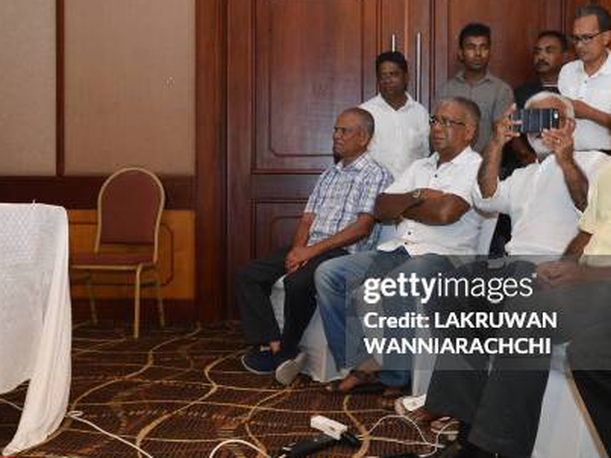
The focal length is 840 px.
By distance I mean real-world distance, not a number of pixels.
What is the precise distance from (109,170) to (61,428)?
2.63 m

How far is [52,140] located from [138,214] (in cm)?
80

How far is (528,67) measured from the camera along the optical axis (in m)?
5.11

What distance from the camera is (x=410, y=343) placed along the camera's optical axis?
11.6 ft

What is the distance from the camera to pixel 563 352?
2267 millimetres

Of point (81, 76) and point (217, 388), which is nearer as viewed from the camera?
point (217, 388)

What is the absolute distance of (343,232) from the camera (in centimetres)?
384

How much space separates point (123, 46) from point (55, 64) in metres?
0.45

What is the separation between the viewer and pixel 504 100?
4.37 m

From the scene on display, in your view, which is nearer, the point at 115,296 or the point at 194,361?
the point at 194,361

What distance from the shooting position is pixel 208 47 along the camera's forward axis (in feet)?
16.8

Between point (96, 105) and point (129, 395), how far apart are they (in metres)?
2.43

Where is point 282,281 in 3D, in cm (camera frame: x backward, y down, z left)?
(-396, 24, 11)

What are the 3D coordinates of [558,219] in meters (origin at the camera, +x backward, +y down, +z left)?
(-2.94, -0.03, -0.87)

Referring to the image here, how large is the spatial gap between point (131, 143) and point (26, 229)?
262 centimetres

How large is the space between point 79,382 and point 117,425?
708 millimetres

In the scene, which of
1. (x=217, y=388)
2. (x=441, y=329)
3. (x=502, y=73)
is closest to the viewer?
(x=441, y=329)

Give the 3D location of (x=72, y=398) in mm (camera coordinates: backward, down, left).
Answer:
(-3334, 674, 931)

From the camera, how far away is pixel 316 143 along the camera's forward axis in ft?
17.2

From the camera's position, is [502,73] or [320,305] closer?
[320,305]

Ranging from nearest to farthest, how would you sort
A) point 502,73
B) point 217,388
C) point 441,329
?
point 441,329 < point 217,388 < point 502,73

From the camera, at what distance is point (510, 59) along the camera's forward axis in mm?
5108

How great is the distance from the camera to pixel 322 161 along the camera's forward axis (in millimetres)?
5238
